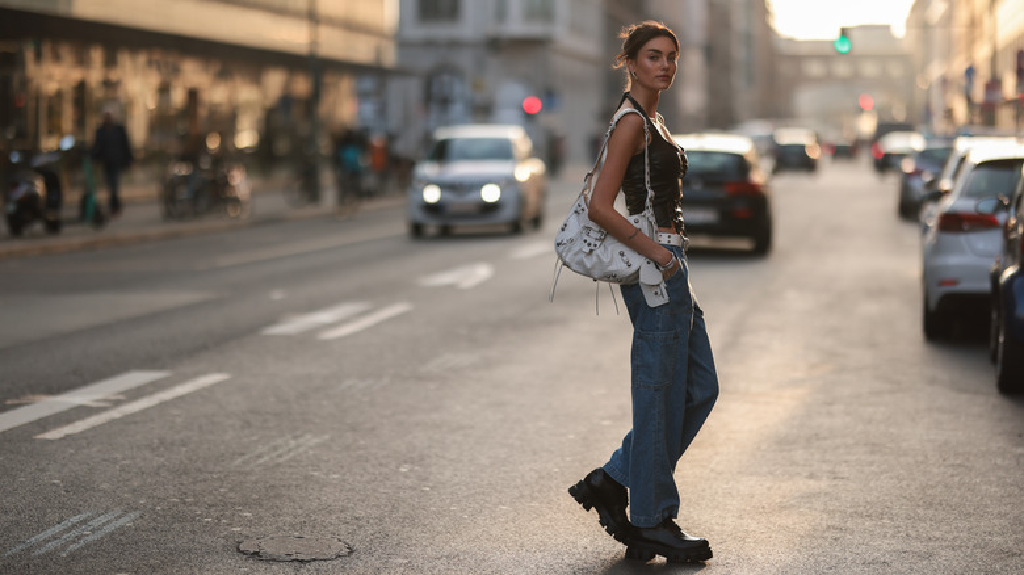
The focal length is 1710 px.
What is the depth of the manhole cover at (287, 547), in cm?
575.8
